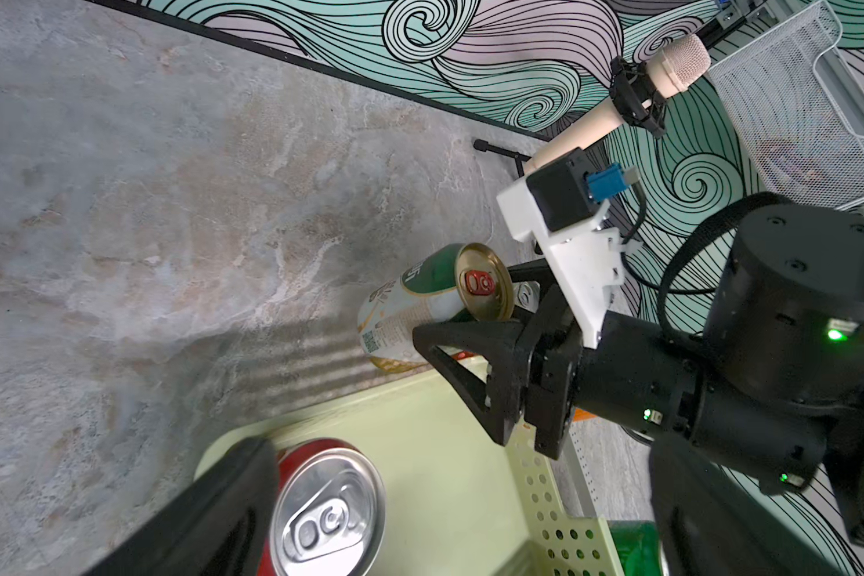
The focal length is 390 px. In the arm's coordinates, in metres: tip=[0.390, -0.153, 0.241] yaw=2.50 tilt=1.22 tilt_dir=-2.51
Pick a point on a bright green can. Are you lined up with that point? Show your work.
Bright green can: pixel (458, 284)
Going straight down, the gripper lands at: (289, 496)
Offset right in the image ~ 0.070 m
Offset up in the image ~ 0.111 m
Image right, in the arm's axes = (cos(yaw), sin(yaw)) = (cos(2.50), sin(2.50)) = (-0.801, 0.598)
Image up, in the arm's axes = (-sin(yaw), cos(yaw)) = (-0.598, -0.801)
Move = offset right * image right + offset up * image up = 0.070 * (-0.801, 0.598) + 0.111 * (-0.598, -0.801) = (-0.122, -0.047) m
Goal = tip + move = (0.390, -0.153) + (-0.122, -0.047) = (0.268, -0.200) m
Distance to move = sqrt((-0.122)**2 + (-0.047)**2) = 0.131 m
Lined up (within 0.02 m)? 0.131 >= 0.02, so no
